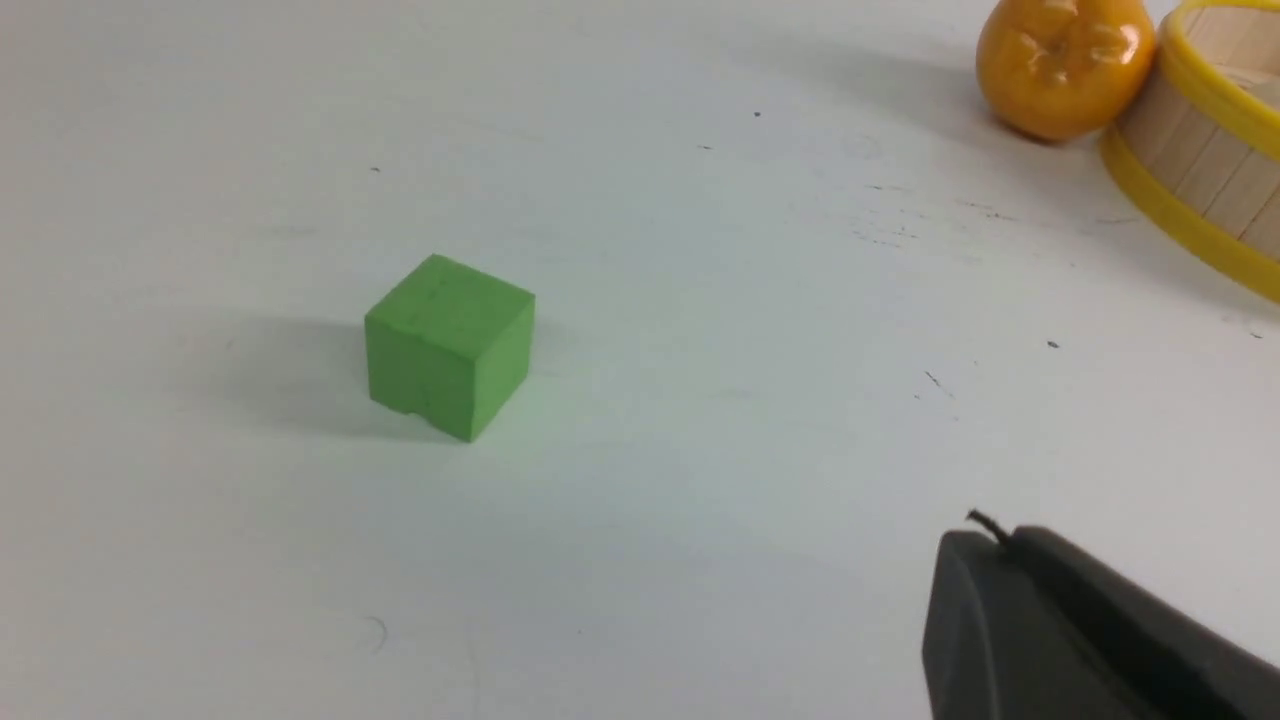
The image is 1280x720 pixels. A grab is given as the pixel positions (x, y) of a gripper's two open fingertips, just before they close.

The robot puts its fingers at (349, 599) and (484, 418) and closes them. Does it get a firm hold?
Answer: No

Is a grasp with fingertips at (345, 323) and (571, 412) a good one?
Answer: Yes

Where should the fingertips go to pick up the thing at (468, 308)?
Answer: [[358, 340], [552, 395]]

